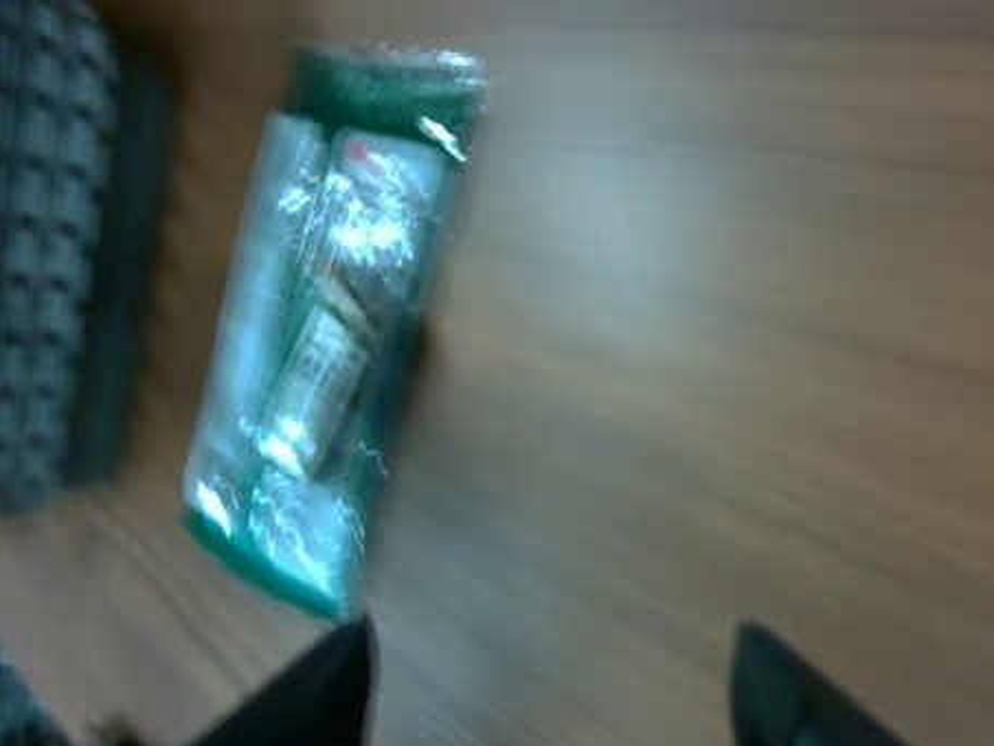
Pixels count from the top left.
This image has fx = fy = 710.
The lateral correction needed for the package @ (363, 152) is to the left.
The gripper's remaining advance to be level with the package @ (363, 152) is 12 inches.
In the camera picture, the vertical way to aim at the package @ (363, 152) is up.
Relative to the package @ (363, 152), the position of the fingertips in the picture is lower.
